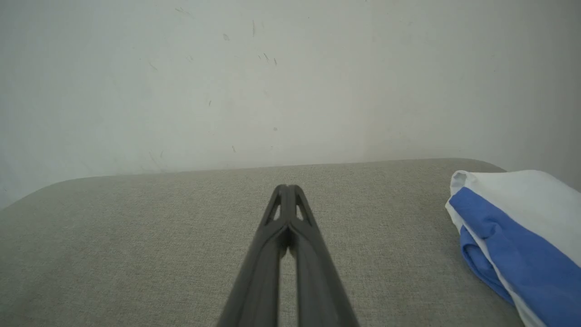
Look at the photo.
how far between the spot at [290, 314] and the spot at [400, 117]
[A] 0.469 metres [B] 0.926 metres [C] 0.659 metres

A

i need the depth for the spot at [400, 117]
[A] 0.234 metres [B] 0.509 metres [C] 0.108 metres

B

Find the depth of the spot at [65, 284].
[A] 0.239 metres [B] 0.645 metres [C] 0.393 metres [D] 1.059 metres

A

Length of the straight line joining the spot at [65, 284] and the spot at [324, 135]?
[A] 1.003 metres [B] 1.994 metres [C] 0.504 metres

C

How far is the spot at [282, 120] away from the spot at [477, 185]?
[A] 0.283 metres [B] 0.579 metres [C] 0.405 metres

C

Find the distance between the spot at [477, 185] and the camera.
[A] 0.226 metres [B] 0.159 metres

A

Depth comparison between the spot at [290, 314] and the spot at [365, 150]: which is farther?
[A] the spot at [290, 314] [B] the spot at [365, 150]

B

